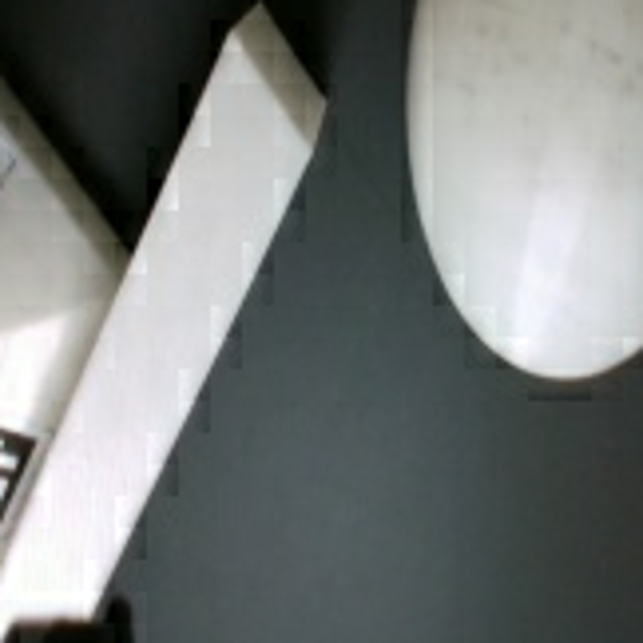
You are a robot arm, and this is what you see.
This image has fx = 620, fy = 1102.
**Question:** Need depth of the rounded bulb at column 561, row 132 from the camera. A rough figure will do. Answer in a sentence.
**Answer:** Its depth is about 0.09 metres.

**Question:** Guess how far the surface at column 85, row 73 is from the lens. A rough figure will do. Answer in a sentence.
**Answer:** The surface at column 85, row 73 sits about 0.16 metres away.

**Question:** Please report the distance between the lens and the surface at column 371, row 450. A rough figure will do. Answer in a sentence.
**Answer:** I'd estimate 0.17 metres.

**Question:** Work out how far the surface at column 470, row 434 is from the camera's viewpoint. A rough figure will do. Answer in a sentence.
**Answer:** The surface at column 470, row 434 sits about 0.17 metres away.

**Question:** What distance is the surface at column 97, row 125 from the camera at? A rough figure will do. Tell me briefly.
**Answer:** Estimated at 0.16 metres.

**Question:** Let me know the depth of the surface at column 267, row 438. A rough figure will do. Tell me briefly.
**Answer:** Looks like 0.18 metres.

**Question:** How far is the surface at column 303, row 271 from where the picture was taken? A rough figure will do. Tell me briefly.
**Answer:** 0.16 metres, roughly.

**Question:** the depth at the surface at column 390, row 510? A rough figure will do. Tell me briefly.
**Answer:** Looks like 0.18 metres.

